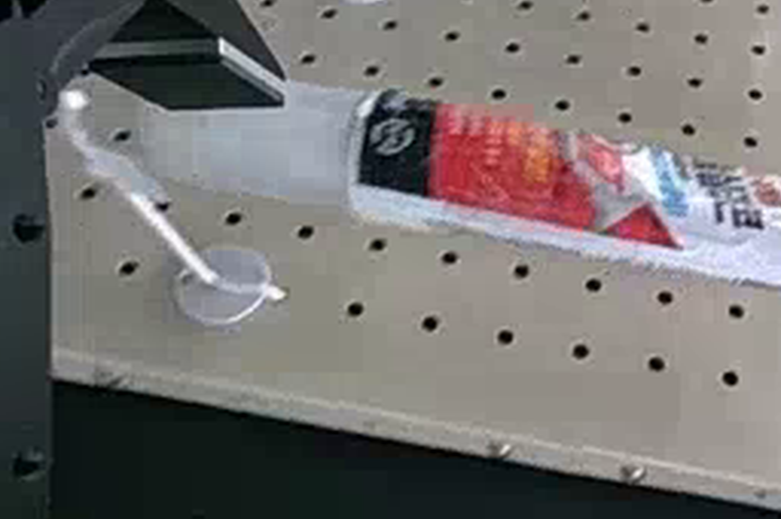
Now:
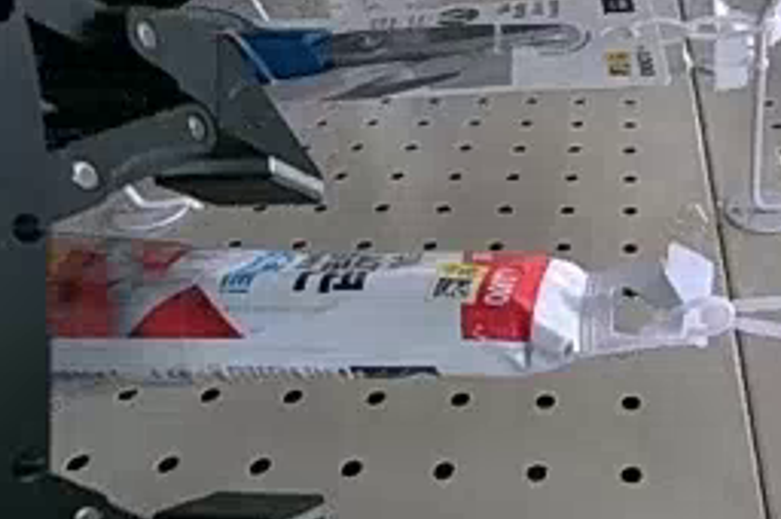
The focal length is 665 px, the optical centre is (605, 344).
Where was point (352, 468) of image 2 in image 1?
[594, 285]
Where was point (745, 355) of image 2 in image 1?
out of view
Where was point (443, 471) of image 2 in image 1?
[664, 298]
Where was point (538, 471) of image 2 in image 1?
[737, 311]
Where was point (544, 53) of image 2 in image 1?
out of view
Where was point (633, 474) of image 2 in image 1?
out of view
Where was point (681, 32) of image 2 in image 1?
out of view
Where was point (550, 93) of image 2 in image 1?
out of view
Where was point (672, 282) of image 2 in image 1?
out of view
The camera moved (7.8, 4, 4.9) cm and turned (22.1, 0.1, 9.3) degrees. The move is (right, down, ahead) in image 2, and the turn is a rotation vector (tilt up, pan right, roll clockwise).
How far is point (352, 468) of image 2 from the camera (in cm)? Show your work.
In image 1: (594, 285)
Lens distortion: small
With the camera's turn undone = (594, 285) rotated by (-22.1, -0.1, -9.3) degrees = (604, 549)
Disparity in x = 604 − 352 = 252 px
Pixels from centre = 604 − 605 = -1 px
Depth = (focal length × move right − pixels from centre × move ahead) / disparity = (665 × 7.8 − (-1) × 4.9) / 252 = (5187 − (-4.9)) / 252 = 5191.9 / 252 = 20.6 cm
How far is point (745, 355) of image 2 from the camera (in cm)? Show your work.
In image 1: out of view, so can't triangulate
Depth ≈ 23.6 cm
